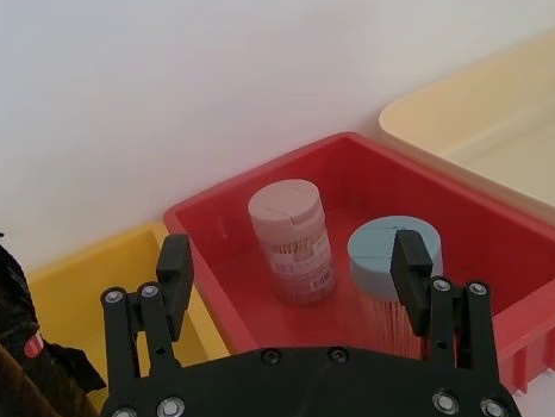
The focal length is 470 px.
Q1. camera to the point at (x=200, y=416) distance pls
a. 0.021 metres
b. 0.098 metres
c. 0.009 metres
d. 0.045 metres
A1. b.

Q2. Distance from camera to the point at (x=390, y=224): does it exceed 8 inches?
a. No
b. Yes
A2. b.

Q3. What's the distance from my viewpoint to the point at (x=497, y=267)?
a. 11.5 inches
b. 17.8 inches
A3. a.

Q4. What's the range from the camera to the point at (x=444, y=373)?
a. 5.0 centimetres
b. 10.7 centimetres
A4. b.

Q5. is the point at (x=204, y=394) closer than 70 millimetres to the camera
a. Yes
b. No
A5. b.

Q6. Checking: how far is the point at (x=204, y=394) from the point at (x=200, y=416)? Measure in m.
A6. 0.005 metres

